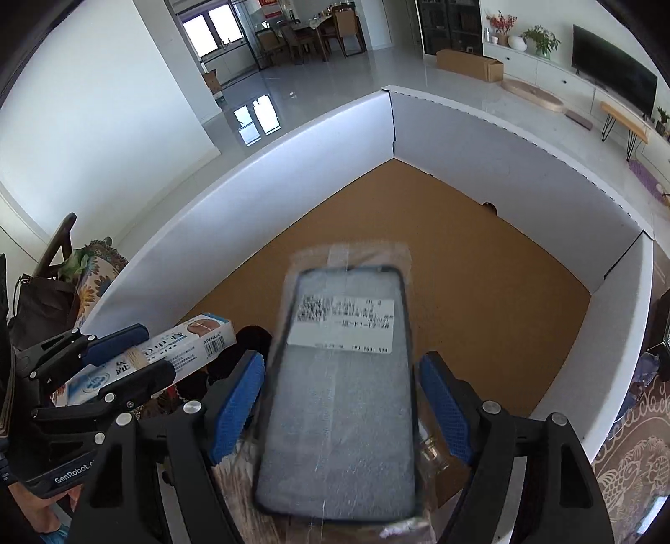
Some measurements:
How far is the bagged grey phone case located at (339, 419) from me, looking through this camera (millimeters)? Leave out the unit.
99

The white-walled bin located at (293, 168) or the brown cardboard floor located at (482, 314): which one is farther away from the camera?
white-walled bin

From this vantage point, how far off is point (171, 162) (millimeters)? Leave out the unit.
1331

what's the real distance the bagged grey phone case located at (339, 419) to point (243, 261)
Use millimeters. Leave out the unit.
208

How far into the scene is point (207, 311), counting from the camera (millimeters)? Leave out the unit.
243

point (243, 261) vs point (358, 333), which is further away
point (243, 261)

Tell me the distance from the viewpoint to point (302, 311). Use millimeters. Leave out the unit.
132

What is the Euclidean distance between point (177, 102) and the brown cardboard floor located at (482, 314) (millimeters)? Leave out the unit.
1902

